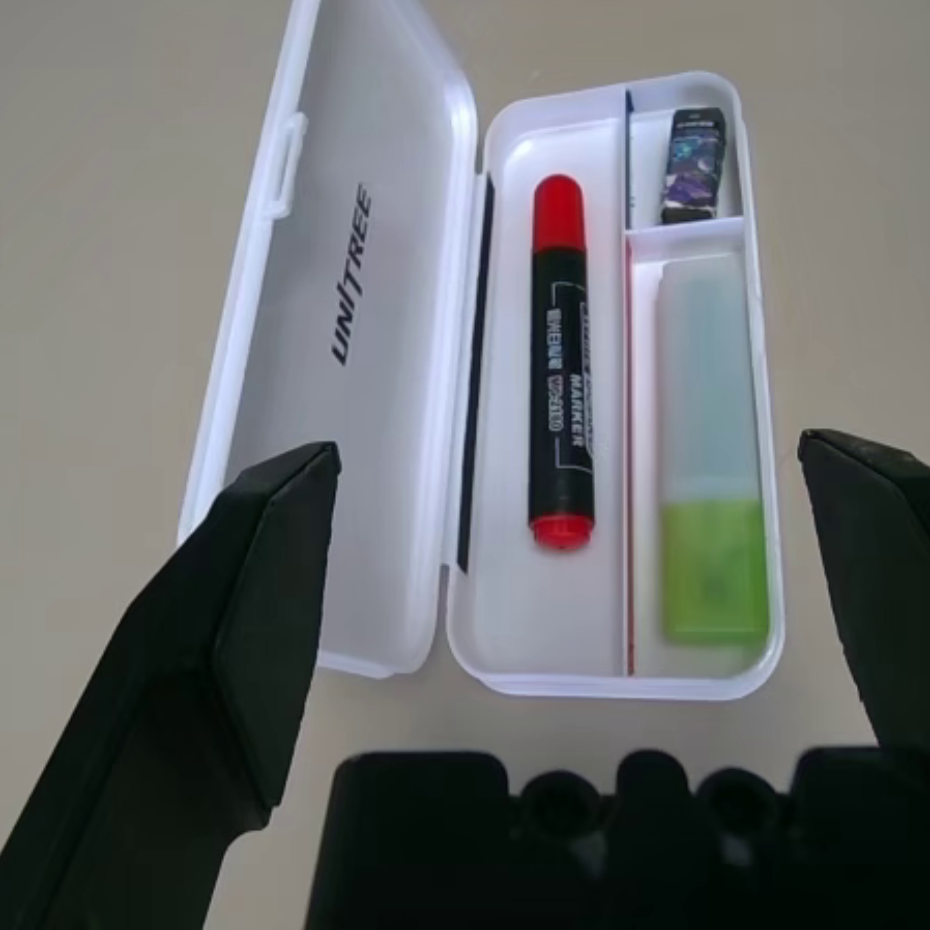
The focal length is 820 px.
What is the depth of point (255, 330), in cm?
16.3
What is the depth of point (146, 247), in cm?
31.5
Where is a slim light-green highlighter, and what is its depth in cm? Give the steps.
Location: (713, 537)
Edge pixels: (661, 454), (756, 450)
Apparent size = sqrt((756 - 661)^2 + (454 - 450)^2) = 95 px
Actual size ≈ 2.6 cm
Distance from the camera = focal length * actual size / apparent size = 820 * 2.6 / 95 = 22.4 cm
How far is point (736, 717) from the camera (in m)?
0.198
